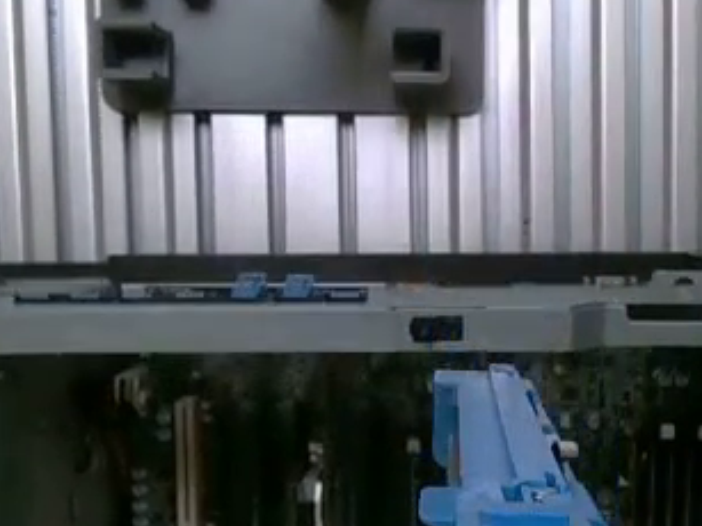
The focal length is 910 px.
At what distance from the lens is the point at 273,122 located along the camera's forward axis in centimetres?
50.6

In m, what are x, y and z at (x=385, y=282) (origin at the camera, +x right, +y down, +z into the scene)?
(0.019, 0.011, 0.488)

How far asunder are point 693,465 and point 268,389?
0.769ft

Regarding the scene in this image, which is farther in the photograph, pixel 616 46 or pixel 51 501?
pixel 616 46

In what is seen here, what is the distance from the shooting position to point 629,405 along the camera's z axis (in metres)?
0.475

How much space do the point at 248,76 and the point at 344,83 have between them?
0.170 ft

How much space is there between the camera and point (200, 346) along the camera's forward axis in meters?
0.339

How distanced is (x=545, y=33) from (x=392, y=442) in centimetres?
24.0

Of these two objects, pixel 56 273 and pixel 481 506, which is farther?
pixel 56 273

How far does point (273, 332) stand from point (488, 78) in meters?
0.232

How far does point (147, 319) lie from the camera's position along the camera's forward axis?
13.43 inches

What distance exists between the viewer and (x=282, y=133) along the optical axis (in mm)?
506

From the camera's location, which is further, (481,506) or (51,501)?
(51,501)

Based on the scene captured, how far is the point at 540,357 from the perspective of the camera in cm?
48.0

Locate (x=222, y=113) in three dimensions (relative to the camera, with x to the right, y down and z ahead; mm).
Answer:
(-69, -81, 506)

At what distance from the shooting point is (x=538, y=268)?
0.485m

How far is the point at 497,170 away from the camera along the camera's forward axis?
499 mm

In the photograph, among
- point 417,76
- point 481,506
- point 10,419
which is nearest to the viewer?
point 481,506

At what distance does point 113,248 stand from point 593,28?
29.1 centimetres

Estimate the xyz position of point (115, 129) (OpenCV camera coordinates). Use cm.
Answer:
(-12.7, -7.2, 51.1)

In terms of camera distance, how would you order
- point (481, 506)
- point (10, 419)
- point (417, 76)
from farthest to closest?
point (417, 76)
point (10, 419)
point (481, 506)

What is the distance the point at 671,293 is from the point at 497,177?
163 millimetres

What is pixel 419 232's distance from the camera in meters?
0.501
